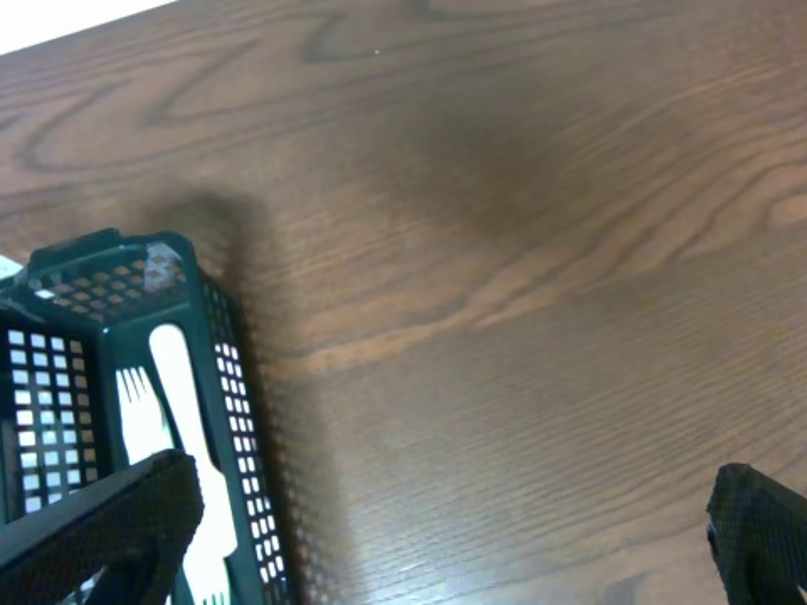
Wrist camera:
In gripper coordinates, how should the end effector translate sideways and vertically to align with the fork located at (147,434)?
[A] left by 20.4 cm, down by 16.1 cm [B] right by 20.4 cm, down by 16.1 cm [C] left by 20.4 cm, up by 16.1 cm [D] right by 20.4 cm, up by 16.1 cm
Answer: [A]
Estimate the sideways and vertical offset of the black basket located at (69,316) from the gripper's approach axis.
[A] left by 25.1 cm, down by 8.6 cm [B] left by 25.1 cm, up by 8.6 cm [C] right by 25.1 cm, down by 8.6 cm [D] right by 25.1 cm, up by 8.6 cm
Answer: [A]
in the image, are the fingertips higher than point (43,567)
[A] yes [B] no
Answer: [A]
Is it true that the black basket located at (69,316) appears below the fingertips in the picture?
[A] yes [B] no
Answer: [B]
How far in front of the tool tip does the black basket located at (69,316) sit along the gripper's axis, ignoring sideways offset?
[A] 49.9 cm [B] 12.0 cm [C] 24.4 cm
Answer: [C]
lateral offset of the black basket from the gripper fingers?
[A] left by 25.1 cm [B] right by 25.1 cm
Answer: [A]
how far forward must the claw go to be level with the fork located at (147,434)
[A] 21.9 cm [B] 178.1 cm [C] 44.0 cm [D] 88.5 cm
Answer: [A]
